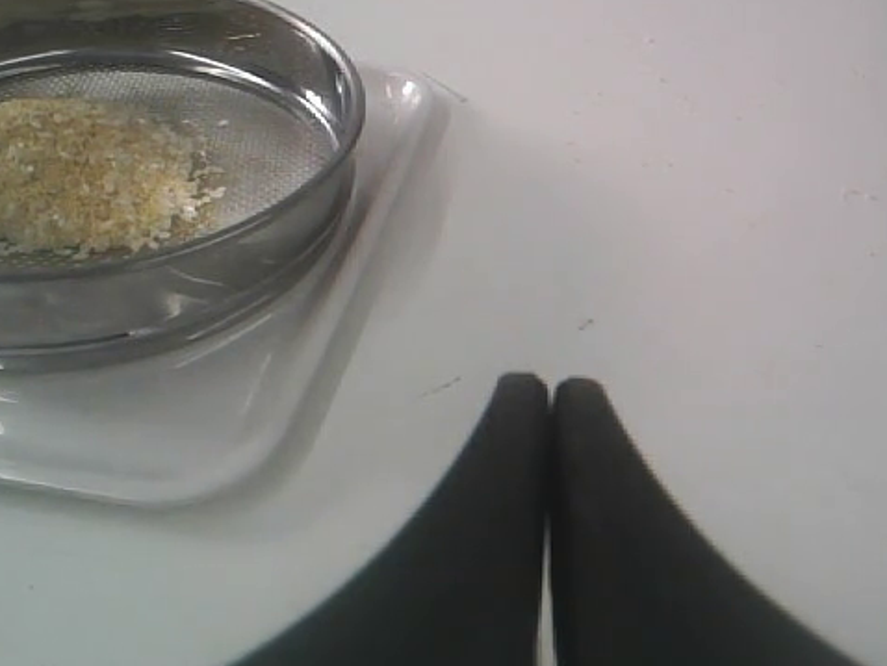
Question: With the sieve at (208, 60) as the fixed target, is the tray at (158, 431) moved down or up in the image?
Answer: Up

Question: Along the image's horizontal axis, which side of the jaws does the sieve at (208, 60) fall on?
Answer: Left

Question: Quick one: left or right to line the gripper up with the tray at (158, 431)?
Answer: Left

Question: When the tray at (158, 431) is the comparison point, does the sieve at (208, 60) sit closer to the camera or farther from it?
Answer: Farther

